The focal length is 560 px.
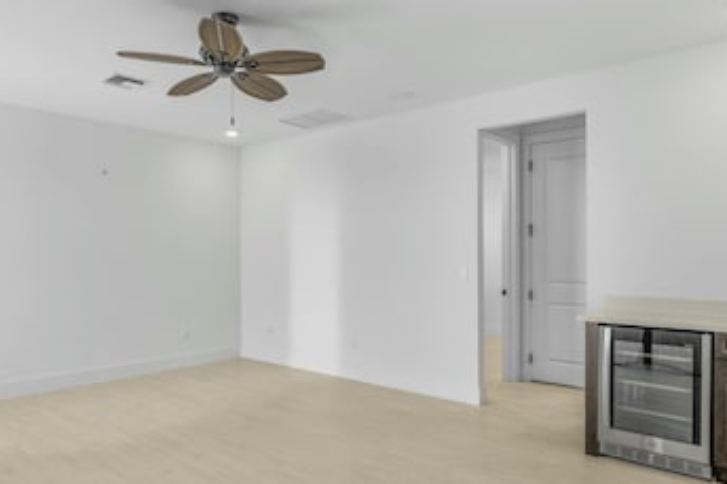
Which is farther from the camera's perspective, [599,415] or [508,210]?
[508,210]

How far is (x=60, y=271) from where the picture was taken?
5523mm

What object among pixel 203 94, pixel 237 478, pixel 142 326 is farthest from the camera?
pixel 142 326

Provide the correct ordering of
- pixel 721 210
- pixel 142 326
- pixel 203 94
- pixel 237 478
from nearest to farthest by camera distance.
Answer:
pixel 237 478 < pixel 721 210 < pixel 203 94 < pixel 142 326

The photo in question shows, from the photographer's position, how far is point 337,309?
6337 millimetres

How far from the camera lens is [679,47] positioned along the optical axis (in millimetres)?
4206

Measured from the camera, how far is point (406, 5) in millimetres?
3337

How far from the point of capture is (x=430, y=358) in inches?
218

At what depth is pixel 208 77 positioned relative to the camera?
344cm

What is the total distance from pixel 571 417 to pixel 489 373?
1.87 metres

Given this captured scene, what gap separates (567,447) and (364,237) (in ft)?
9.48

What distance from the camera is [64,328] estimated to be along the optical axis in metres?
5.54

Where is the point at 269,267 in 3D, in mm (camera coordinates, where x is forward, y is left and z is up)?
(7054, 1221, -332)

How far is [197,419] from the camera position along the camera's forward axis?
455 cm

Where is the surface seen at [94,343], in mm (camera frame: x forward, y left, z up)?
(5779, 2914, -1097)

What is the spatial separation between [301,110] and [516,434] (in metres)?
3.53

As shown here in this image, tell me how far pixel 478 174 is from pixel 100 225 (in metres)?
3.95

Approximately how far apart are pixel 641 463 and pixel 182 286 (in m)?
5.01

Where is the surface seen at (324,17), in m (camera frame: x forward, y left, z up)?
(3.46, 0.26, 1.36)

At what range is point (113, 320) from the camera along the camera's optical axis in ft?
19.5

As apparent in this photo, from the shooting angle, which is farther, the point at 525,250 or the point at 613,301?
the point at 525,250

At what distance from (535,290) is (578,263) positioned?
52cm

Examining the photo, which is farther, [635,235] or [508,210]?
[508,210]
